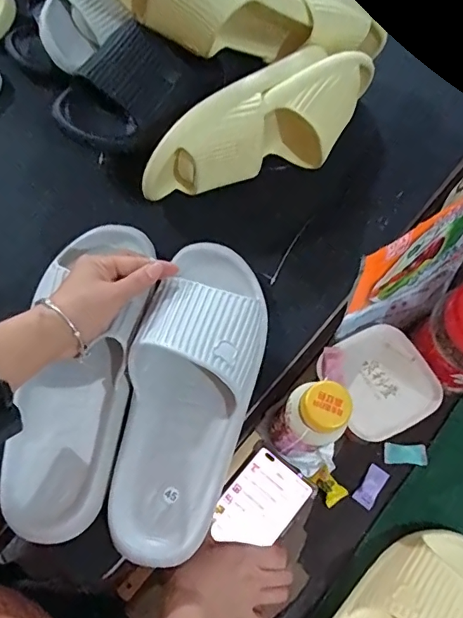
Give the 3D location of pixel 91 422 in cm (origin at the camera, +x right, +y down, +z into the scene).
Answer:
(-12.6, 10.2, 43.1)

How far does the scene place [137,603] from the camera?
483mm

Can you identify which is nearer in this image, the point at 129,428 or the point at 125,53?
the point at 129,428

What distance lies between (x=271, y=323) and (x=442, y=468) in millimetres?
258

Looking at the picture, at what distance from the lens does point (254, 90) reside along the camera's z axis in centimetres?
48.0

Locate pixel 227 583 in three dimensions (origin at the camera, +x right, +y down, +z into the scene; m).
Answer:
(-0.004, 0.248, 0.435)

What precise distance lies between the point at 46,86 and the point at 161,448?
0.476 m

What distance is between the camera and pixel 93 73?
53.1 centimetres

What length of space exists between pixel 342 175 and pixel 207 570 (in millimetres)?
444

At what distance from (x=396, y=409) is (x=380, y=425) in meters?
0.024

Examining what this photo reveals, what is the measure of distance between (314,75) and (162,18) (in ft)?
0.541

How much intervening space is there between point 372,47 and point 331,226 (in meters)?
0.219

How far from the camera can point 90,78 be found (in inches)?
20.93

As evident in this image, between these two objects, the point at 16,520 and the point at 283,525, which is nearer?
the point at 16,520

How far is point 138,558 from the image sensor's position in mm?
390

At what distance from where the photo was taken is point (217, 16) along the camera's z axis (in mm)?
470

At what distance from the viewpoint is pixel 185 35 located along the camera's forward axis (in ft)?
1.633

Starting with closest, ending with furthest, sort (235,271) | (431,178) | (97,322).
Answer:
(97,322)
(235,271)
(431,178)

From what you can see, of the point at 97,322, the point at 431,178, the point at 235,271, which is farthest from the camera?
the point at 431,178

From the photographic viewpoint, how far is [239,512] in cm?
50.9

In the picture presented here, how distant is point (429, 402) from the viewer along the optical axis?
0.498 m

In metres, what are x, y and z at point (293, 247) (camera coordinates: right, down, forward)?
(0.068, -0.068, 0.529)
